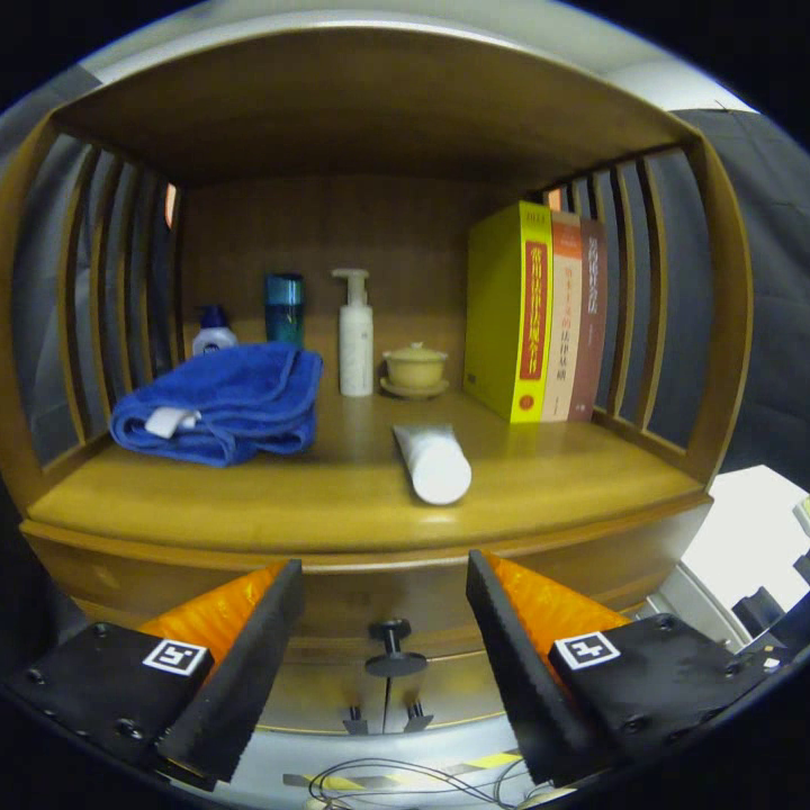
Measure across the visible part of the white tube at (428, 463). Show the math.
Physical size: about 4.0 cm
Opposite edges: (404, 471), (462, 452)
Size in the image = sqrt((462 - 404)^2 + (471 - 452)^2) = 61 px
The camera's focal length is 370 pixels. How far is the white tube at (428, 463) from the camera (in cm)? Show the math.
Depth = focal length * physical size / size in the image = 370 * 4.0 / 61 = 24.3 cm
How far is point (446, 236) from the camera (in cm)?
46.1
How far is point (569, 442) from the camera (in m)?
0.33
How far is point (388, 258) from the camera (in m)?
0.47
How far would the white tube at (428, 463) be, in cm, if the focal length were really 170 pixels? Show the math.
Depth = focal length * physical size / size in the image = 170 * 4.0 / 61 = 11.1 cm
